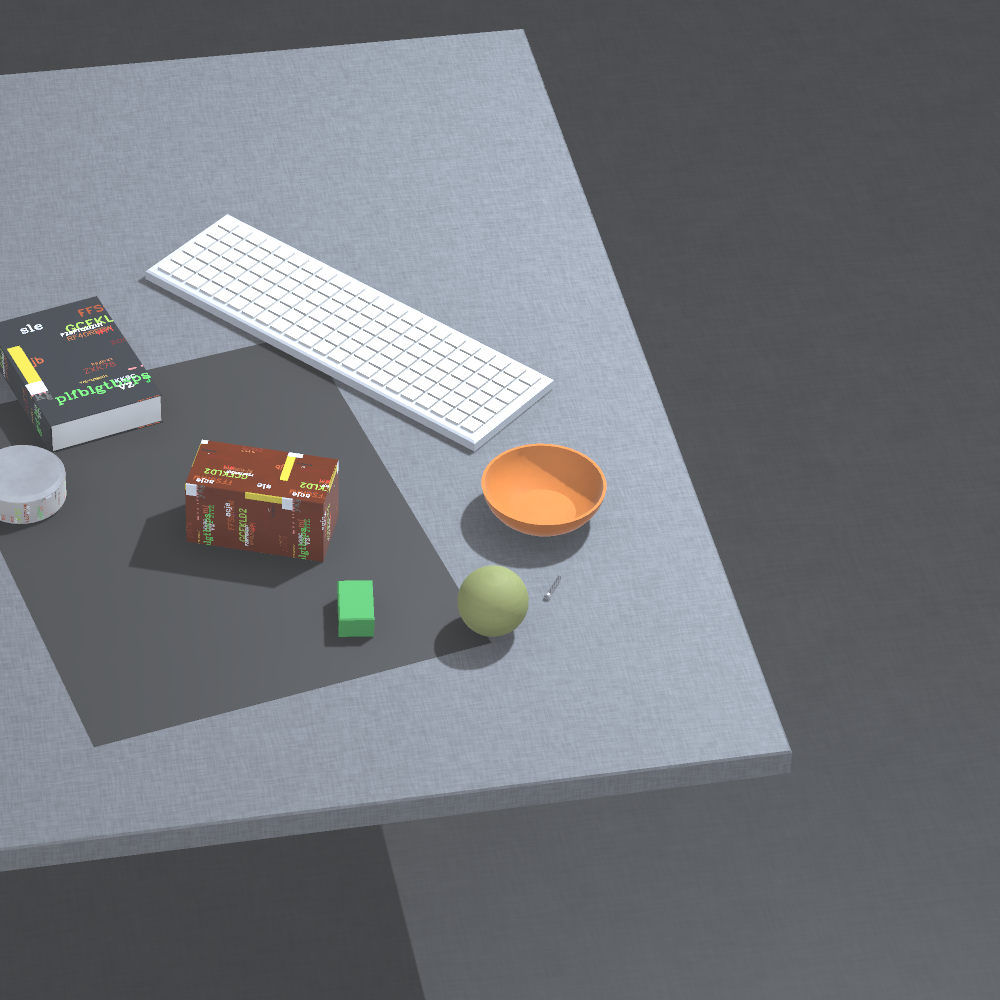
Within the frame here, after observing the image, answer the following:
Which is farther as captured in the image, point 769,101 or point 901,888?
point 769,101

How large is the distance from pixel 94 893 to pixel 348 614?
0.836 metres

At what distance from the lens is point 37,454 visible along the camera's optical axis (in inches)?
145.74

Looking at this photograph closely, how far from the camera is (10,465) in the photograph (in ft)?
12.100

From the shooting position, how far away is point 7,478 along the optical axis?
367.3cm

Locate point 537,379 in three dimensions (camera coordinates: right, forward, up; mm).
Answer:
(38, 3843, 121)

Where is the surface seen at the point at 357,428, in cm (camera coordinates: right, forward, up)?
(-14.2, 380.2, 7.1)

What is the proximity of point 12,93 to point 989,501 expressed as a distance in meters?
1.380

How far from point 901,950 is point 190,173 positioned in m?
1.161

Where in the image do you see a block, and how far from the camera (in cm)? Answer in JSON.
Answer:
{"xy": [355, 608], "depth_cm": 356.7}

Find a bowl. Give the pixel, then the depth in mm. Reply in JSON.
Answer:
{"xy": [543, 489], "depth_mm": 3735}

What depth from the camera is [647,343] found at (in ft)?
16.534

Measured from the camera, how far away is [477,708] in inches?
137.99

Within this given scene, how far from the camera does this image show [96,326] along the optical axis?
12.647 feet

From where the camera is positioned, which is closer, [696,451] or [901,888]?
[901,888]

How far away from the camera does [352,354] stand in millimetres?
3869

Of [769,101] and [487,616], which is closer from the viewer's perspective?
[487,616]

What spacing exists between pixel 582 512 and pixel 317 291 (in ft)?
1.401

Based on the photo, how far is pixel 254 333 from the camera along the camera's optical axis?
3903 millimetres
